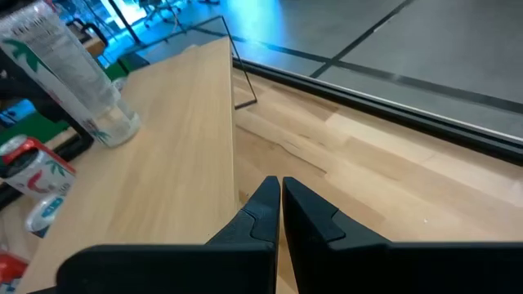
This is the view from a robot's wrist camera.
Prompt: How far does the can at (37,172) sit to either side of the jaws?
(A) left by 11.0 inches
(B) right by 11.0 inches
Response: A

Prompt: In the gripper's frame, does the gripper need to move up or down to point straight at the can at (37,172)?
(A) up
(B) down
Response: B

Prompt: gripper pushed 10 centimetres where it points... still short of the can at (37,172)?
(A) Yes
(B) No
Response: A

